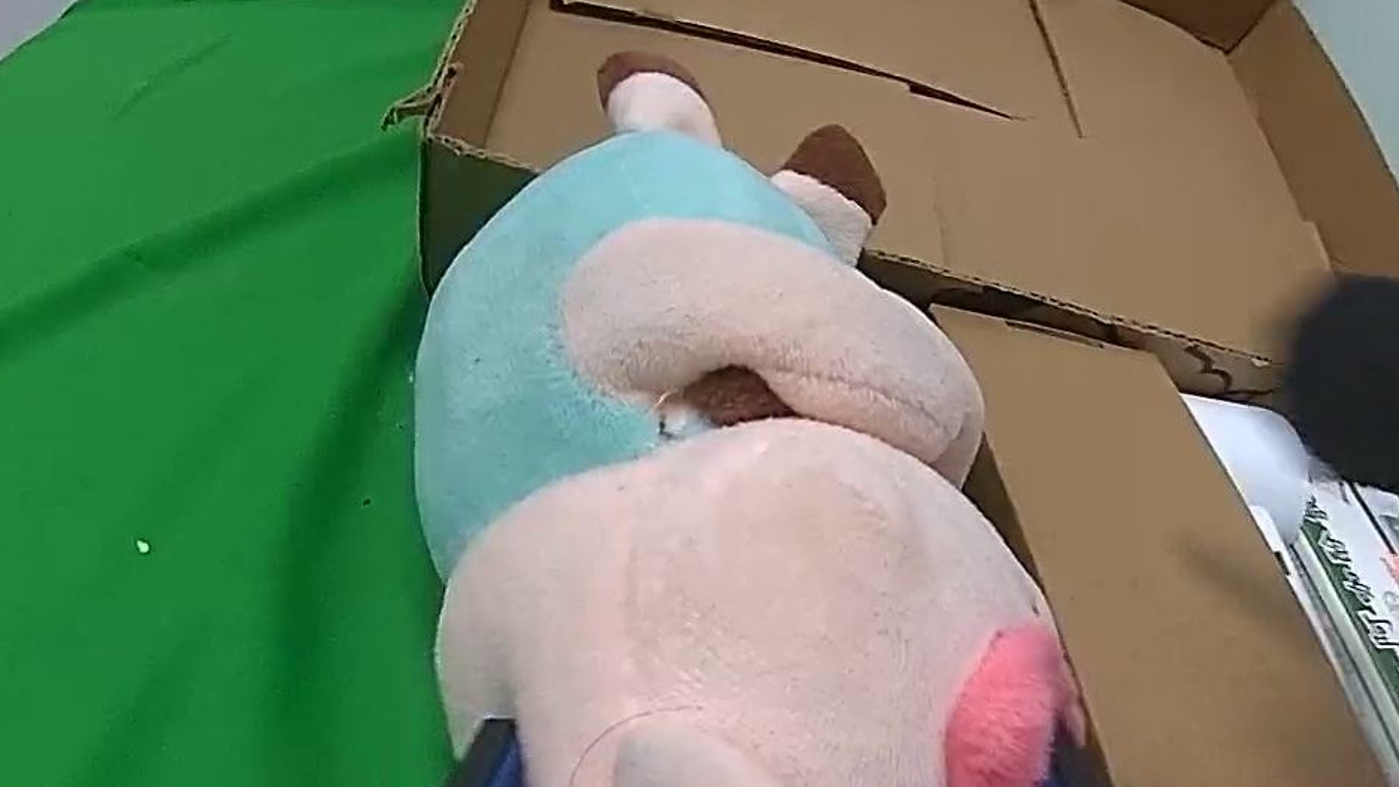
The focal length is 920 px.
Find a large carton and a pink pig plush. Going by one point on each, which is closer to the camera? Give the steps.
Large carton: at (1123, 159), depth: about 39.5 cm
Pink pig plush: at (783, 684), depth: about 10.7 cm
Depths: 10.7 < 39.5
Answer: pink pig plush
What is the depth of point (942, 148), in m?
0.36
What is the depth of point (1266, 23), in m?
0.49
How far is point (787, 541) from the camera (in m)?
0.11
